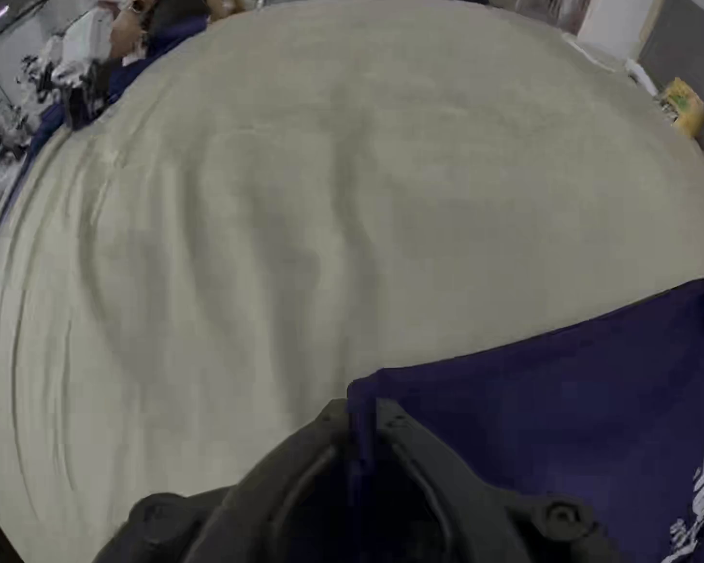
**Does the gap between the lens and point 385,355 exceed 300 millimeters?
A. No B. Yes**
A

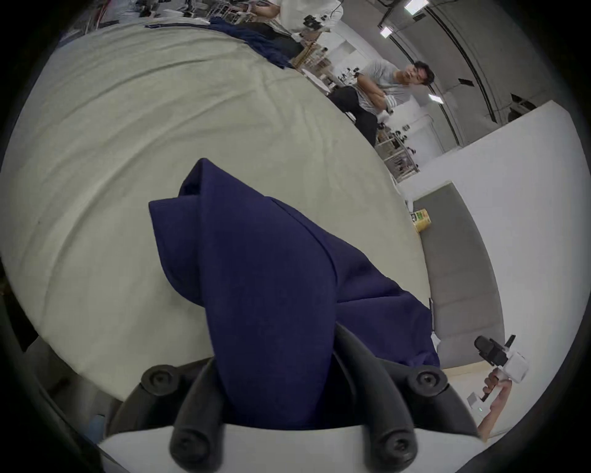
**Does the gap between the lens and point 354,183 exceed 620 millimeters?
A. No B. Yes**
A

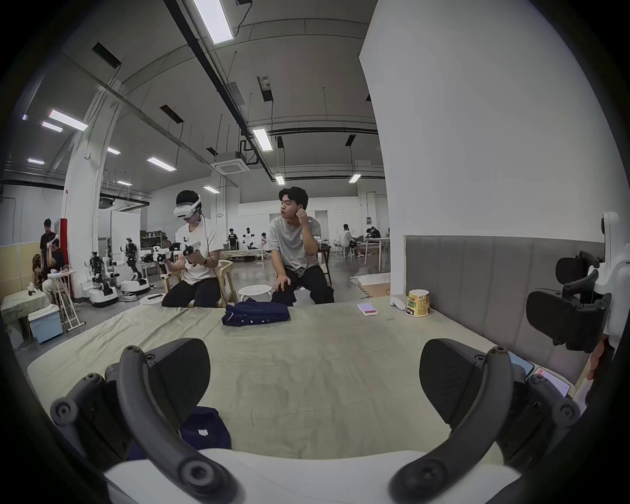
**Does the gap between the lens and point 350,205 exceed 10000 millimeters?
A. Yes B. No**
B

